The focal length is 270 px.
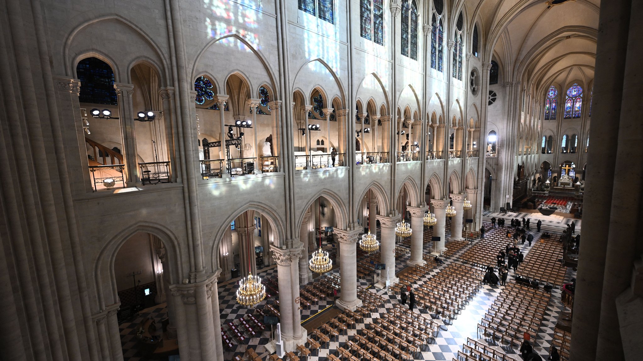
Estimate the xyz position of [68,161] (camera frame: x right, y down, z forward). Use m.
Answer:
(-5.90, -0.45, 6.20)

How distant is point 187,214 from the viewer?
26.1 ft

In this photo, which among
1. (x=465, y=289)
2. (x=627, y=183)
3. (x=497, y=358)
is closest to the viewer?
(x=627, y=183)

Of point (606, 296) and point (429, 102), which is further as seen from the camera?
point (429, 102)

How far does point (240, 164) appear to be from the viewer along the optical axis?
16.0 m

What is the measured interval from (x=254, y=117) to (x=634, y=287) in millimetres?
9752

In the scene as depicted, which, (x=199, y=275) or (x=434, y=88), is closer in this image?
(x=199, y=275)

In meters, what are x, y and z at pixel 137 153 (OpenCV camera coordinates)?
(-9.80, -1.44, 14.21)

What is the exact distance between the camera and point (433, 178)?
765 inches

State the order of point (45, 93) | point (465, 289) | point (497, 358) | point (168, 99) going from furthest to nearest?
point (465, 289)
point (497, 358)
point (168, 99)
point (45, 93)

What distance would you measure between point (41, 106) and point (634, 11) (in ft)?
33.5

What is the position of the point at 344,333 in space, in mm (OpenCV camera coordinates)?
(1023, 6713, 11633)

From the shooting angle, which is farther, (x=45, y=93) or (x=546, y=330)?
(x=546, y=330)

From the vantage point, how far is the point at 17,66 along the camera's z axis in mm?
5293

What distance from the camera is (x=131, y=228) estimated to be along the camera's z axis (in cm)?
719

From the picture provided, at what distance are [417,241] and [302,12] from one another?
1527cm

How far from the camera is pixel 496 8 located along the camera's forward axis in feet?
70.5

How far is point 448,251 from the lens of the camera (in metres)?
20.6

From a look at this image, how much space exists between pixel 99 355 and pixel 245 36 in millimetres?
10019

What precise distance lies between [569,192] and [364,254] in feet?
129

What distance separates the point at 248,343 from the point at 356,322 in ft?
16.0

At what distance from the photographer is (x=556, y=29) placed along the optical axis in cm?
2745

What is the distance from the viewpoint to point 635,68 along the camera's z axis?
3287 mm
